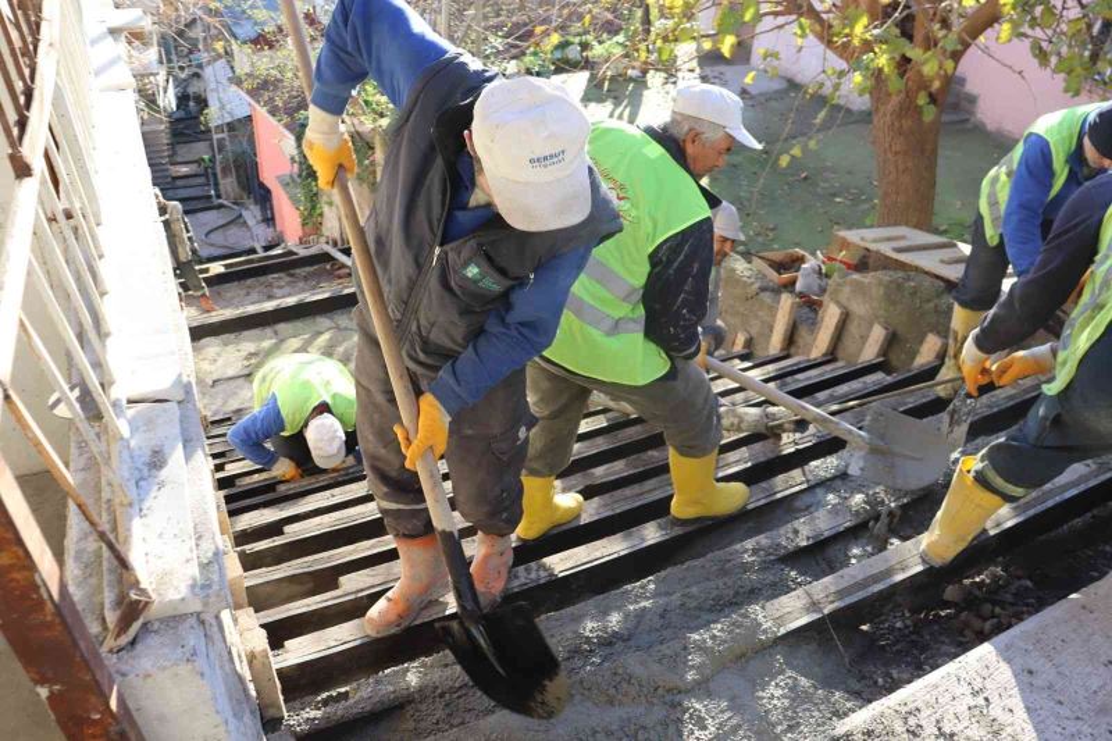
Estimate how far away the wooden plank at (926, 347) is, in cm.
519.1
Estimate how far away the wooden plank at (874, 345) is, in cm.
550.8
